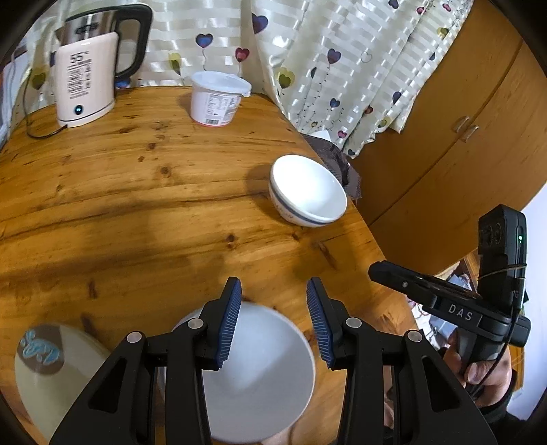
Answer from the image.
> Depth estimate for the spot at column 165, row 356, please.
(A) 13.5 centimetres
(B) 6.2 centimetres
(B) 6.2 centimetres
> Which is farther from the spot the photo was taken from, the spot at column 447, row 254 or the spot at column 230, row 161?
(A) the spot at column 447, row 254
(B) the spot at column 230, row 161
(A) the spot at column 447, row 254
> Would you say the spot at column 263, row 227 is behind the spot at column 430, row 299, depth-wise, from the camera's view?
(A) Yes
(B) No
(A) Yes
